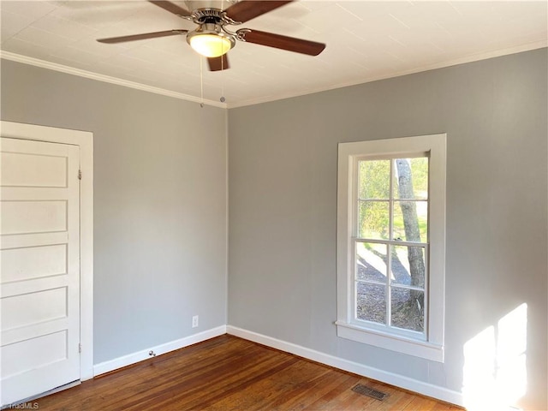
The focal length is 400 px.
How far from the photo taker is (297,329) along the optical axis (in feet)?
12.3

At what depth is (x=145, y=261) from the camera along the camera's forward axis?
359cm

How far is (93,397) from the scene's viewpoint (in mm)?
2924

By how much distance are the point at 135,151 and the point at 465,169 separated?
268cm

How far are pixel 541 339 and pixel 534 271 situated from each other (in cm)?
43

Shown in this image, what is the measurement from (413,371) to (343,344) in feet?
2.02

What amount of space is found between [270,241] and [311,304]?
29.1 inches

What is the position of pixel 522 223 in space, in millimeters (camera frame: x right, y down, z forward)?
(1626, 115, 2584)

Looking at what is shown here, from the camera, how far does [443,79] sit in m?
2.89

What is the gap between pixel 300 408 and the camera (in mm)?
2818

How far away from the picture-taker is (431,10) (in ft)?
6.83

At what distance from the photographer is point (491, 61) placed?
2688 mm

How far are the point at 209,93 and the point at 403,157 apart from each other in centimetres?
190

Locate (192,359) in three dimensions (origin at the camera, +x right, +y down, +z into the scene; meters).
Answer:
(-0.75, 1.42, 3.65)

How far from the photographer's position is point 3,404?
2.76 meters

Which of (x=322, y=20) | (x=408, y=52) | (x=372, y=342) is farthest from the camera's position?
(x=372, y=342)

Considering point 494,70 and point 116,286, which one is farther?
point 116,286

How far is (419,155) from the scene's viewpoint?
3.06 metres

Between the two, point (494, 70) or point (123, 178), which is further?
point (123, 178)

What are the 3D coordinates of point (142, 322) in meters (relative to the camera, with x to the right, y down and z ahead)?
(-1.19, 1.06, 3.58)

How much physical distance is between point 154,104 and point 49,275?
170 cm

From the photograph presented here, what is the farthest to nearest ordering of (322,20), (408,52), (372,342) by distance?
(372,342) → (408,52) → (322,20)
